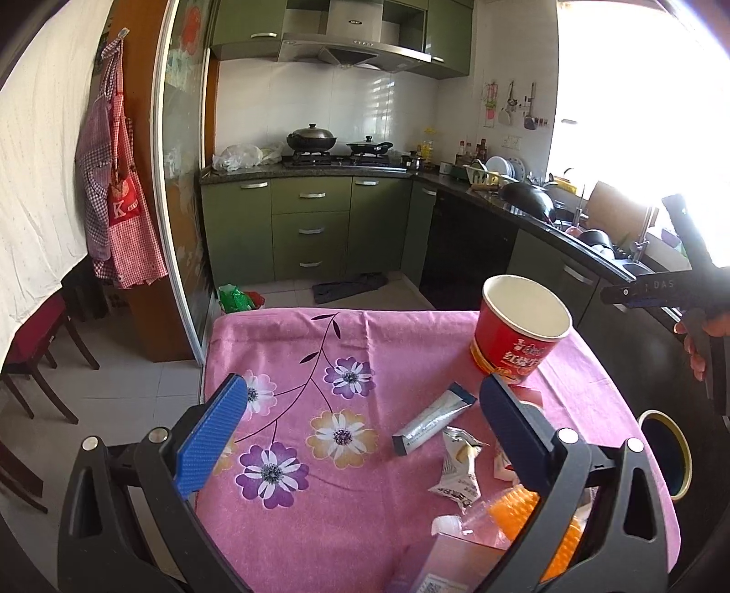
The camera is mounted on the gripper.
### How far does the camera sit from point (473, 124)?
About 5.3 feet.

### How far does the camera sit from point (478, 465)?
About 0.8 feet.

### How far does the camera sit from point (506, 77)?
About 4.1 feet.

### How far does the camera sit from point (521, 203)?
About 3.3 feet.

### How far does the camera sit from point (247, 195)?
About 4.5 feet.

